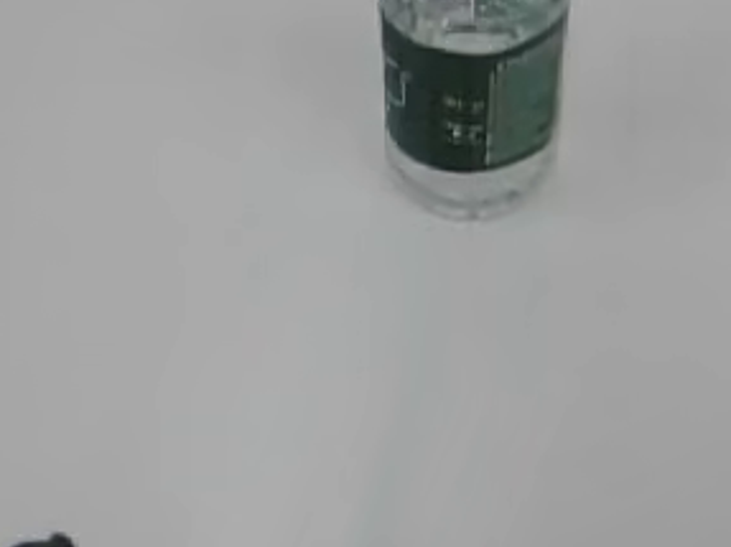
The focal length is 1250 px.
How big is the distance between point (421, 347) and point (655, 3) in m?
0.18

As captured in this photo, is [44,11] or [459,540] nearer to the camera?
[459,540]

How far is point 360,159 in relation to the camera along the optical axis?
1.503 ft

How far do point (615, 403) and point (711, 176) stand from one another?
101mm

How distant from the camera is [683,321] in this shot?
40.8 cm

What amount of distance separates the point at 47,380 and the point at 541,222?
175 mm

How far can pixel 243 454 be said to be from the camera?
391 mm

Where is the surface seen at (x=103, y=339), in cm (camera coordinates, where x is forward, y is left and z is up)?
(42.0, 8.7, -2.2)

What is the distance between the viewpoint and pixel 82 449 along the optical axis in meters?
0.40

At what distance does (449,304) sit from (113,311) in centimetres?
11.4

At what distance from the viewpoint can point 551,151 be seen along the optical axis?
42.8 cm

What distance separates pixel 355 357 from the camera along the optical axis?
0.41m

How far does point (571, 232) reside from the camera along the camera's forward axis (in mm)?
433

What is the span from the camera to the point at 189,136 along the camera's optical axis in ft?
1.54

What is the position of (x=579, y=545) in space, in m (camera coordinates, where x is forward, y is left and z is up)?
(0.365, -0.063, -0.081)

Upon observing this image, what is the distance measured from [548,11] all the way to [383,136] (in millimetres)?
106

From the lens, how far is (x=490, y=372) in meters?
0.40

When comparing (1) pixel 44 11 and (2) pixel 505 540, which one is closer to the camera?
(2) pixel 505 540

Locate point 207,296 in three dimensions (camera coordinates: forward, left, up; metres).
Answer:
(0.427, 0.054, -0.008)
